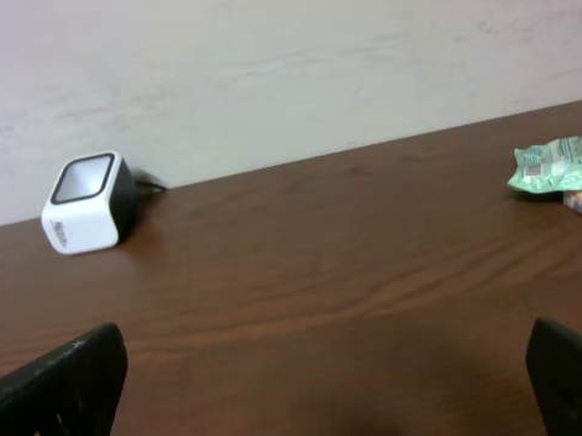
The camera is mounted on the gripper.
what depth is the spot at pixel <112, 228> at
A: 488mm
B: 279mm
A: 488mm
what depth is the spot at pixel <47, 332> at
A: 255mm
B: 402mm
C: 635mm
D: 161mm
B: 402mm
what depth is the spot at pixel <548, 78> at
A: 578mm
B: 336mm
A: 578mm
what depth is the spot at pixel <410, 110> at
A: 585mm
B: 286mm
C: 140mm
A: 585mm
